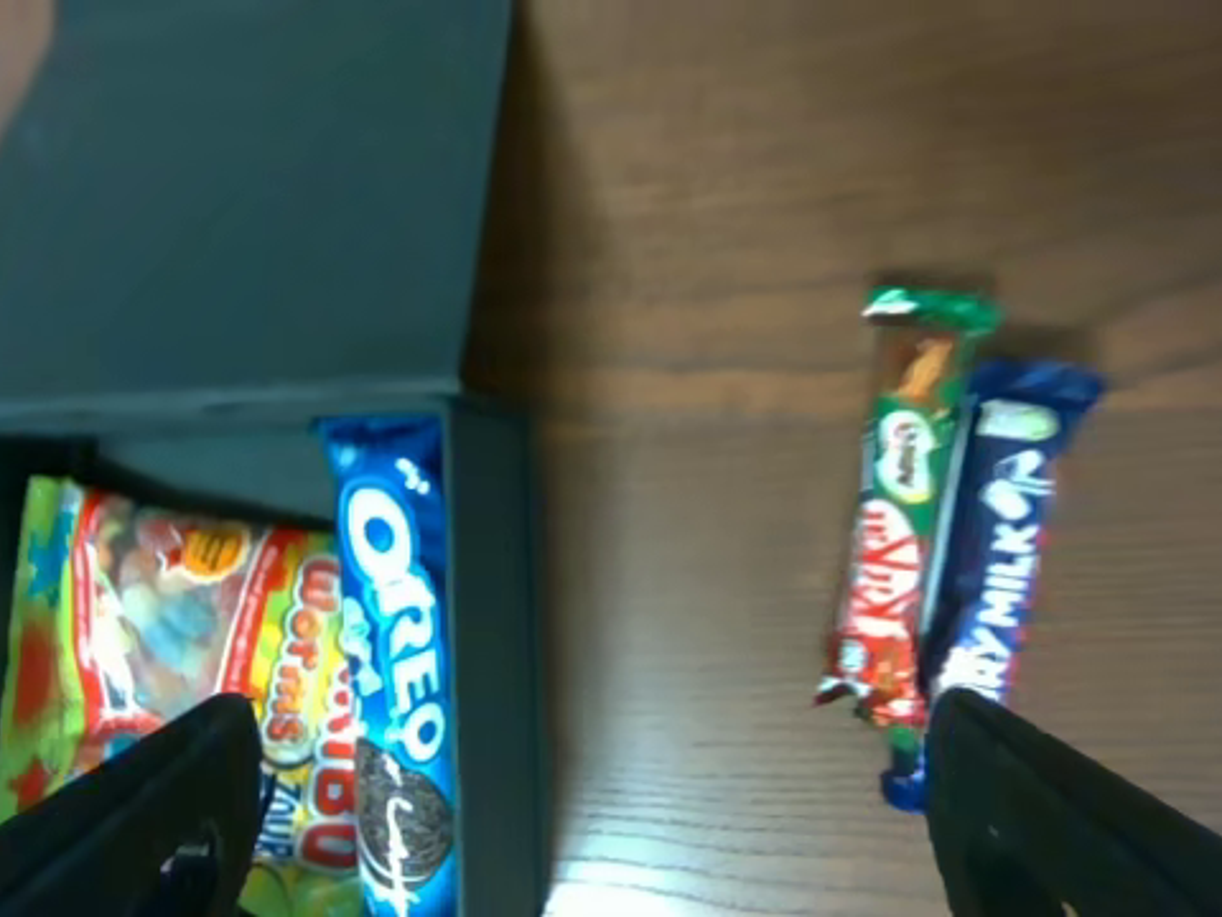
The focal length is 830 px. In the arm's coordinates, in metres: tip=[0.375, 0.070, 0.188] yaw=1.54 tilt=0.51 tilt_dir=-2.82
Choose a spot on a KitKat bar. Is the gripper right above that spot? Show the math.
KitKat bar: pixel (930, 322)
Spot straight below the gripper: (690, 585)
Gap right in the picture ~ 0.075 m
Gap up in the picture ~ 0.085 m
Picture right, in the arm's axes = (cos(yaw), sin(yaw)) = (cos(1.54), sin(1.54)) = (0.031, 1.000)
Picture up, in the arm's axes = (-sin(yaw), cos(yaw)) = (-1.000, 0.031)
Move = gap right * picture right + gap up * picture up = 0.075 * (0.031, 1.000) + 0.085 * (-1.000, 0.031) = (-0.083, 0.078) m
Goal = tip + move = (0.375, 0.070) + (-0.083, 0.078) = (0.292, 0.148) m
Length of the move = sqrt((-0.083)**2 + 0.078**2) = 0.114 m
Lined up (within 0.02 m)? 0.114 >= 0.02, so no
